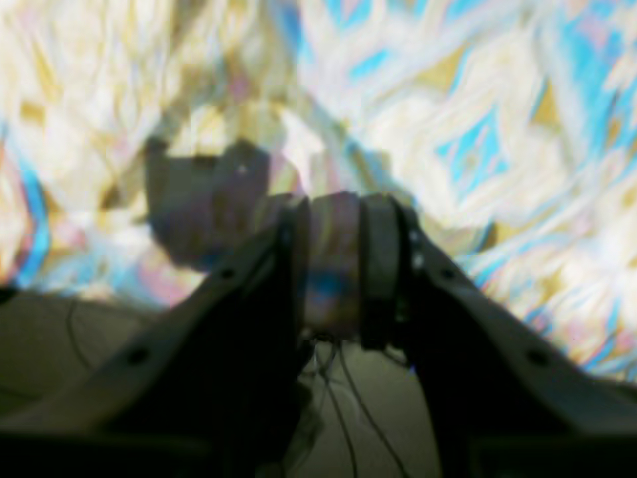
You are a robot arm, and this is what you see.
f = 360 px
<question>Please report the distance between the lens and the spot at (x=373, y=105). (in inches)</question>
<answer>5.1 in</answer>
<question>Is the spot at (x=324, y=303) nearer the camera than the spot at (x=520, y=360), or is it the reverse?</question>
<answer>The spot at (x=520, y=360)</answer>
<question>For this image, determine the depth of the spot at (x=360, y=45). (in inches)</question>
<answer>4.9 in</answer>
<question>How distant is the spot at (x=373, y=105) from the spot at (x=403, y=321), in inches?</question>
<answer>3.1 in</answer>
